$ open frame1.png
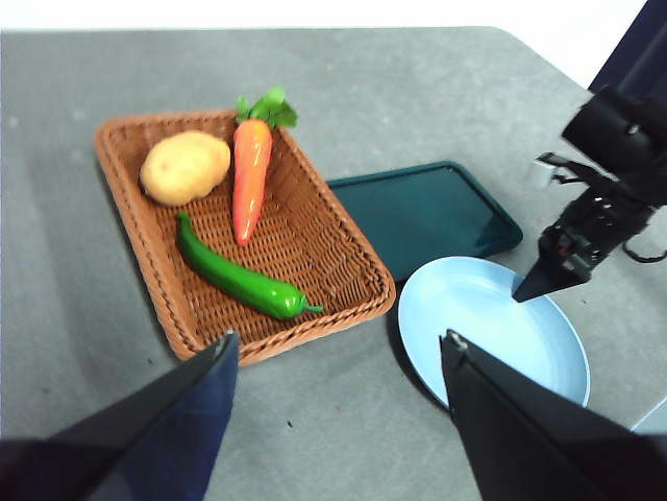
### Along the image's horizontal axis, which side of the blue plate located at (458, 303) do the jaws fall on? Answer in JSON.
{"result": "left"}

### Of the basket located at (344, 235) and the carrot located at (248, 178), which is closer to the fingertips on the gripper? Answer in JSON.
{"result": "basket"}

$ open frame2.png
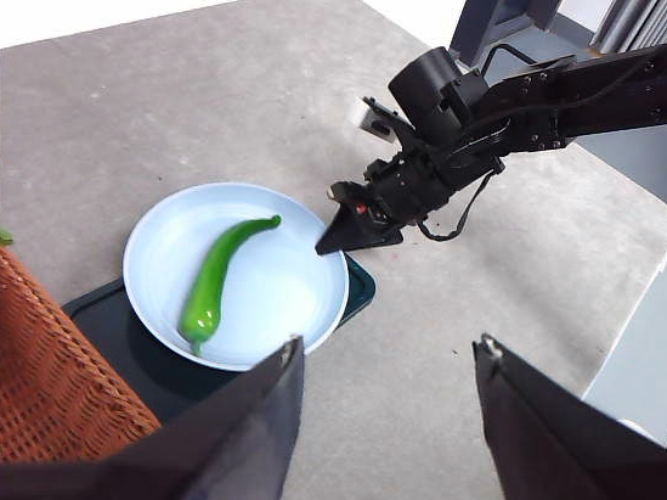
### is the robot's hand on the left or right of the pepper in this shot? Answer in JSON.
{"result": "right"}

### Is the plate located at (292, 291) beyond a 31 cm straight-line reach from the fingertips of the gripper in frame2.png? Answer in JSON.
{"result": true}

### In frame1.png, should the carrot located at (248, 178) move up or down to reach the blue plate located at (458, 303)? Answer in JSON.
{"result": "down"}

